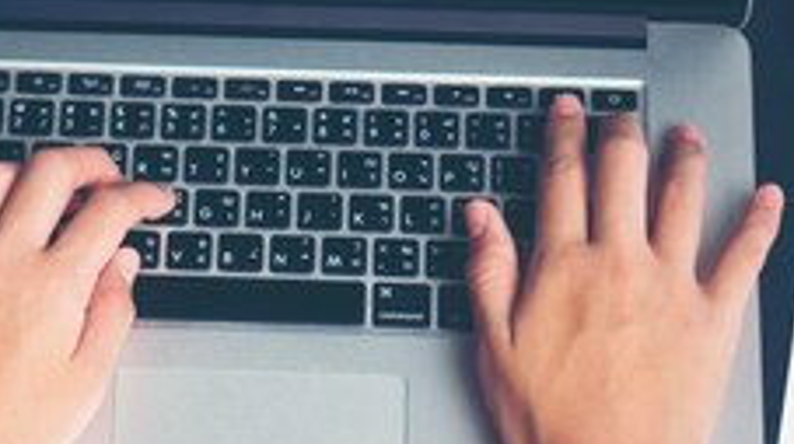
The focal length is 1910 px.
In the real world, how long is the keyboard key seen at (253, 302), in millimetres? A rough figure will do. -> 87 mm
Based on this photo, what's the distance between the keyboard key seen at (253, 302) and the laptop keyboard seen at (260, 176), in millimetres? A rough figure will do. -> 51 mm
